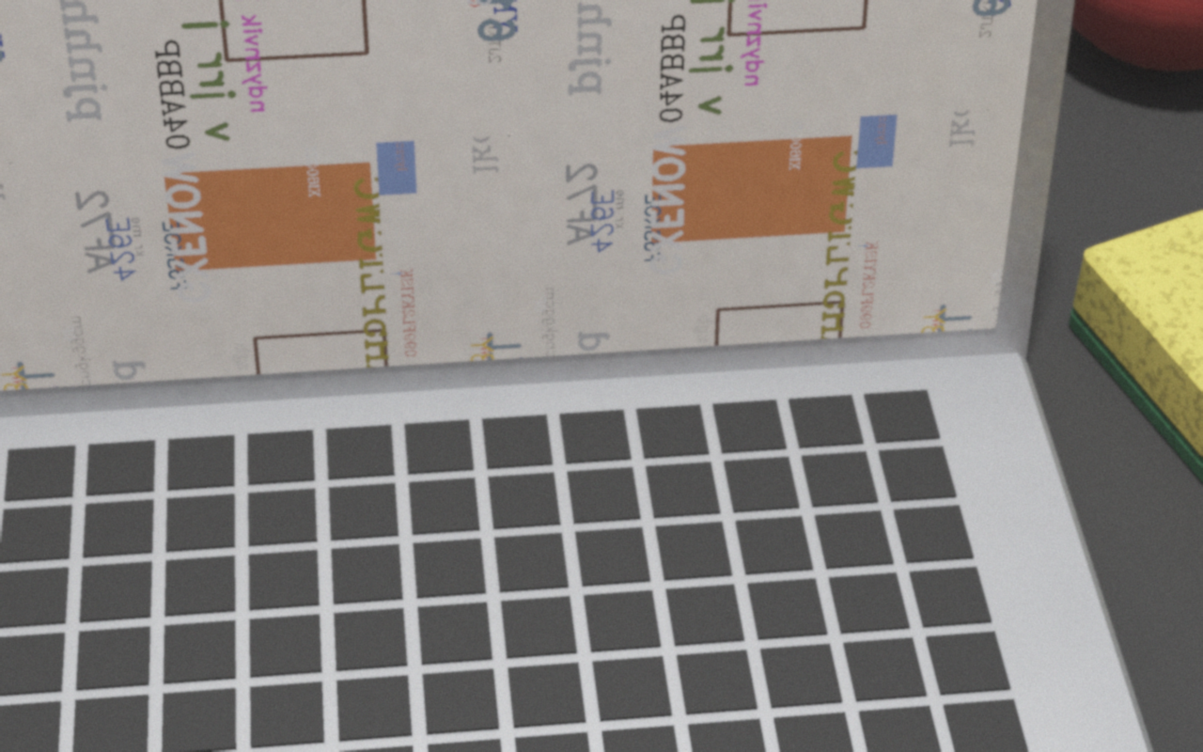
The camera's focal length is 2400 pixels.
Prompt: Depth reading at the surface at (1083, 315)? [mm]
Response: 623

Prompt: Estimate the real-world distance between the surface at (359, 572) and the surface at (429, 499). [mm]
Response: 27

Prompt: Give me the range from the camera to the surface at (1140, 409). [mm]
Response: 611

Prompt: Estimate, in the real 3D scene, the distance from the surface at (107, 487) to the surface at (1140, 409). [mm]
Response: 258

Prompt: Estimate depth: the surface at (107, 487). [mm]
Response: 569

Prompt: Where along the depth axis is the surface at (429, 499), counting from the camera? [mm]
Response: 569

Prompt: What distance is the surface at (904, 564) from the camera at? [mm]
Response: 560

